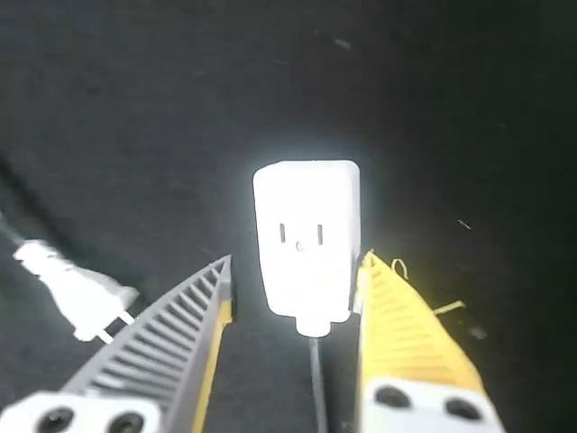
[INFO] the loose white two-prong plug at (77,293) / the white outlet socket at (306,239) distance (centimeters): 8.4
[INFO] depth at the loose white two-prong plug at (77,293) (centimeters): 14.4
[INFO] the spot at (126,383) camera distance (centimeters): 7.8
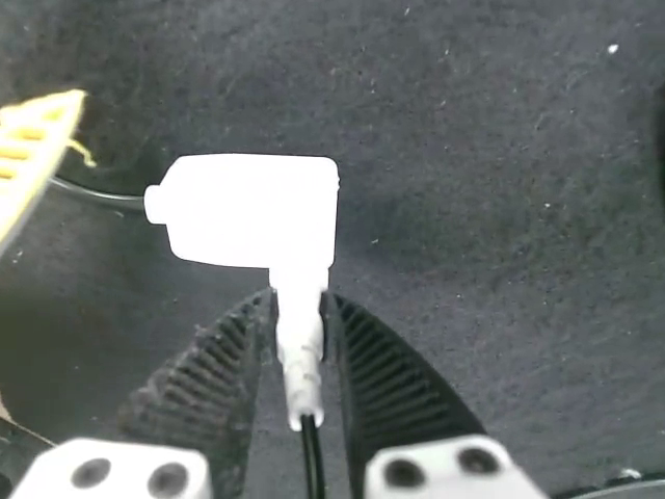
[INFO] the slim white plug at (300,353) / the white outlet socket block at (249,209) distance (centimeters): 4.1
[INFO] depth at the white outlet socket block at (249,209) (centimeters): 13.0
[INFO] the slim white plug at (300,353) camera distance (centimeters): 12.2
